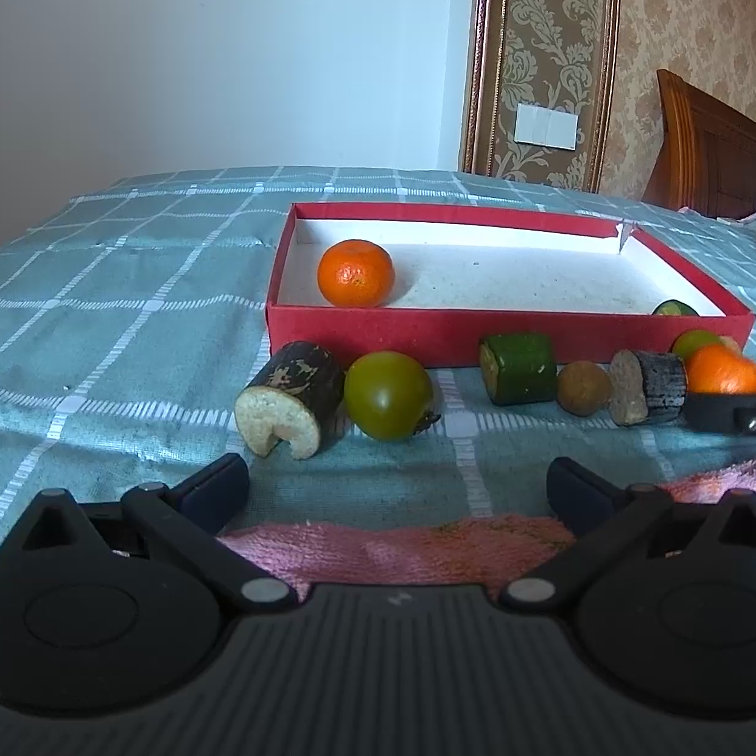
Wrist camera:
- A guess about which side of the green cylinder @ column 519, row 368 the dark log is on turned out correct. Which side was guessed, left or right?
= left
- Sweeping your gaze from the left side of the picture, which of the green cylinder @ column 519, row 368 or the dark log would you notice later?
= the green cylinder
